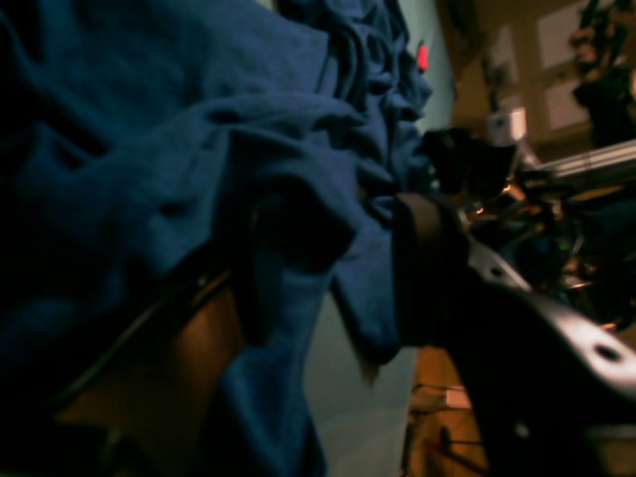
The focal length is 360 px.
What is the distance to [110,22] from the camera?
13.0cm

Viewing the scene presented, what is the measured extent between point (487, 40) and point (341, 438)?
2.358 metres

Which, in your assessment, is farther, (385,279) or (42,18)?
(385,279)

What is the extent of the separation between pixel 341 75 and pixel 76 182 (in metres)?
0.216

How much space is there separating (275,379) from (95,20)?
14.7 centimetres

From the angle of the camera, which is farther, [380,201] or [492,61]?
[492,61]

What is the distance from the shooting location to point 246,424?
0.440ft

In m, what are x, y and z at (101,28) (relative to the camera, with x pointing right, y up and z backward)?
(-0.073, 0.071, -0.127)

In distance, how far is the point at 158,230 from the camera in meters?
0.103

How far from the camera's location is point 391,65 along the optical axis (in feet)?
1.256

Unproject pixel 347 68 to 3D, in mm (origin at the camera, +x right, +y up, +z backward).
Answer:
(22, 125, -265)

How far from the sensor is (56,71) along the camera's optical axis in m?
0.112

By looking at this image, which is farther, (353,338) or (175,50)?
(353,338)

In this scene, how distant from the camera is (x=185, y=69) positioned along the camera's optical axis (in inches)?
5.81

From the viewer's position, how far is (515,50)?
193.4 cm

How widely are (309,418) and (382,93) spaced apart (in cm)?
29.1

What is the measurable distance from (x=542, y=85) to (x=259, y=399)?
2380 millimetres

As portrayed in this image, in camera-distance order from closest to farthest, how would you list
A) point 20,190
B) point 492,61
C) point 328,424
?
point 20,190 → point 328,424 → point 492,61

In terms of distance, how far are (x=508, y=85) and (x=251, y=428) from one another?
93.25 inches

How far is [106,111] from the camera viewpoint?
4.78 inches

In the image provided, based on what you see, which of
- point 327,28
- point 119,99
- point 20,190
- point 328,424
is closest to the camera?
point 20,190

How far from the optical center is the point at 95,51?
124mm

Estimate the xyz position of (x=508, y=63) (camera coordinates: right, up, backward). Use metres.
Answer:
(1.083, 0.995, -1.964)
